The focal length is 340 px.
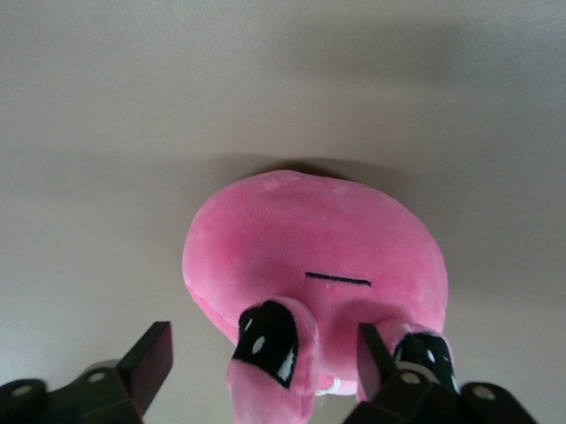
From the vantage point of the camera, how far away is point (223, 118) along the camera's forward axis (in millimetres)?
272

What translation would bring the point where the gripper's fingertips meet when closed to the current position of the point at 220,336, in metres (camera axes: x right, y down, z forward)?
(-0.064, 0.077, 0.228)

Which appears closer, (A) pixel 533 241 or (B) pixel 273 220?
(B) pixel 273 220

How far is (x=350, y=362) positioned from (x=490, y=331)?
269mm

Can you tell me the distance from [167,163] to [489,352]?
0.40m

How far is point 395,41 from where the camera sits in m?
0.24

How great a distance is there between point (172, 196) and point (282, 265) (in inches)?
6.39

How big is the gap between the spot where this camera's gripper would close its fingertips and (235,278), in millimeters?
46

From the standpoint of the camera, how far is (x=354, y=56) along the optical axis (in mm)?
246

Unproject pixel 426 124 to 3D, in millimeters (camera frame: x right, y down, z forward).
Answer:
(110, -71, 267)

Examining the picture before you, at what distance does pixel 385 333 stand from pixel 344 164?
0.518ft

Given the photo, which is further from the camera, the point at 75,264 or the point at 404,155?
the point at 75,264

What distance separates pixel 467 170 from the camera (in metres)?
0.28

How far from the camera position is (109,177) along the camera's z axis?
11.88 inches

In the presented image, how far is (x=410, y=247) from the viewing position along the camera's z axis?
0.20 metres

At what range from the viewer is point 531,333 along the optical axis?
1.201 ft

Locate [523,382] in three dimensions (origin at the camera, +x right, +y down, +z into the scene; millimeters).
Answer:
(282, 197, 403)

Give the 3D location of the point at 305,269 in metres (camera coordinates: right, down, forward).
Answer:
(0.011, 0.029, 0.186)

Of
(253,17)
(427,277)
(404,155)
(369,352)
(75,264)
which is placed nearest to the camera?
(369,352)

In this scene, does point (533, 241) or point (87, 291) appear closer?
point (533, 241)

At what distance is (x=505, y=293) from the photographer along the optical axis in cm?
34.3

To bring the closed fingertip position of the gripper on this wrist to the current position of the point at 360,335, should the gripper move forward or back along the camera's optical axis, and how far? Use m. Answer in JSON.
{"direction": "back", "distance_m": 0.021}

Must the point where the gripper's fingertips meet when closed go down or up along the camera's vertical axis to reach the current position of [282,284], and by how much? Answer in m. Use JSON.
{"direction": "up", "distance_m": 0.025}

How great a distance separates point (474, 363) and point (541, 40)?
33.5 centimetres

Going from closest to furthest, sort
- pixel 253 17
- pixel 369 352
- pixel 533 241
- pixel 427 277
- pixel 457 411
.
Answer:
1. pixel 457 411
2. pixel 369 352
3. pixel 427 277
4. pixel 253 17
5. pixel 533 241

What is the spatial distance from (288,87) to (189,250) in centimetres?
14.1

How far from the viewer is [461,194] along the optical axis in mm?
294
